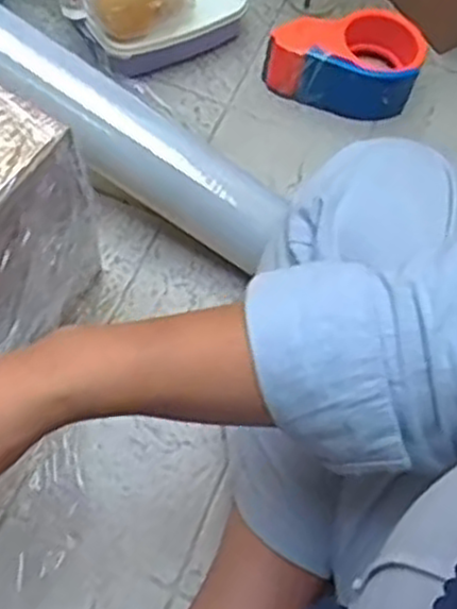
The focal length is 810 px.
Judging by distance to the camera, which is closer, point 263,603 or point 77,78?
point 263,603

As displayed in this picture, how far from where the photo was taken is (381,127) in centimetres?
75.6

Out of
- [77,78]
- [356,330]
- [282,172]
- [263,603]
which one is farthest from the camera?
[282,172]

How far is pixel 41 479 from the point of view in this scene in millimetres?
599

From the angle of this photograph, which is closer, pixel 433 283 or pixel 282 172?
pixel 433 283

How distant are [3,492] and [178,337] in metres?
0.299

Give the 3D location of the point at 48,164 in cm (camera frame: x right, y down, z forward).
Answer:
(-10.8, -8.5, 48.1)

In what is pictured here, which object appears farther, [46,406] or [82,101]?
[82,101]

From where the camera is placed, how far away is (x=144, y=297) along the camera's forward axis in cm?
67.2

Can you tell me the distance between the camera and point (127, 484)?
61.2 centimetres

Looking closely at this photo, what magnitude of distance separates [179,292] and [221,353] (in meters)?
0.306

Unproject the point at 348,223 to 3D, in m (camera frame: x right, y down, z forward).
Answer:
(0.076, -0.052, 0.511)

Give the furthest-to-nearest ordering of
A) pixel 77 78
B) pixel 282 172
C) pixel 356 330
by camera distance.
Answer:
pixel 282 172, pixel 77 78, pixel 356 330

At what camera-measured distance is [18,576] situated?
1.863 ft

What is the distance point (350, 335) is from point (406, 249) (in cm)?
16.0

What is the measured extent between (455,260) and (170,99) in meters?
0.447

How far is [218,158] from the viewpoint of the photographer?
63.0cm

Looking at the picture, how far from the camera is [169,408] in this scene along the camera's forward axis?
38.3cm

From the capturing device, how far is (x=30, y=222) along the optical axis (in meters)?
0.492

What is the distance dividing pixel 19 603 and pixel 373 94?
499 millimetres

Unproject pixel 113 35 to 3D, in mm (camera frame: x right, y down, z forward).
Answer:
(-102, -239, 701)

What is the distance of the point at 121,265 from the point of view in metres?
0.681

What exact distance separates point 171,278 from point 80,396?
1.038ft
